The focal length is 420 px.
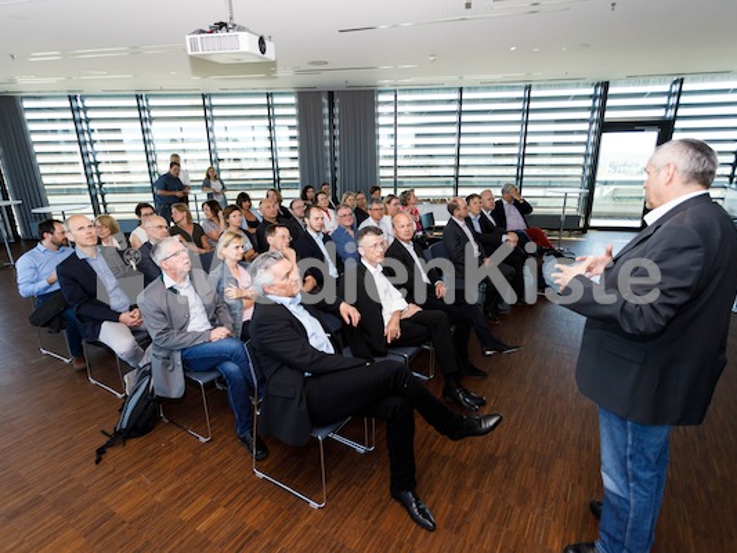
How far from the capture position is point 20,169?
1048 centimetres

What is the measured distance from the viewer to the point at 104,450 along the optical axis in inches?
111

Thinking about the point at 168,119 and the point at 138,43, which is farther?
the point at 168,119

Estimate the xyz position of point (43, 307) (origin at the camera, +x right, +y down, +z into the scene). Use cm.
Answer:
(-285, 27, 366)

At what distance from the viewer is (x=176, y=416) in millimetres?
3265

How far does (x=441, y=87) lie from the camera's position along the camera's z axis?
10062 millimetres

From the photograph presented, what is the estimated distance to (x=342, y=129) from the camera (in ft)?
34.5

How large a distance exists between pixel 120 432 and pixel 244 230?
10.1 feet

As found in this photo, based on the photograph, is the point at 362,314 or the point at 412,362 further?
the point at 412,362

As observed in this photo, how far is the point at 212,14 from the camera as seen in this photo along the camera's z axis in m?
4.44

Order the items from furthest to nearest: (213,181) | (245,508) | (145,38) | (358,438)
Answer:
(213,181)
(145,38)
(358,438)
(245,508)

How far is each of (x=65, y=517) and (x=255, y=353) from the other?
4.56ft

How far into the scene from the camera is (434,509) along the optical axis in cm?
233

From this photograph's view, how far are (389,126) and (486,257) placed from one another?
261 inches

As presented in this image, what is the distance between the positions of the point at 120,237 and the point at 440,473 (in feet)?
15.2

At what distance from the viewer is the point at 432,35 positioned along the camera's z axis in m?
5.39

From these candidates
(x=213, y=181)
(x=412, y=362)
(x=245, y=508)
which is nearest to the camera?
(x=245, y=508)

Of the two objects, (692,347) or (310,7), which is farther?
(310,7)

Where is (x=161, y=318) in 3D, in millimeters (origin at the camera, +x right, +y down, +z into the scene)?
(-1366, 278, 2751)

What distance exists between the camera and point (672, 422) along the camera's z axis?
1614 mm

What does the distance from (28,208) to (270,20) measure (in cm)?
977

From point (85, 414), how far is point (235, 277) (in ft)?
5.22

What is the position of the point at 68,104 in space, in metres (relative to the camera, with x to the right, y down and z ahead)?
(-7.52, -4.31, 10.48)
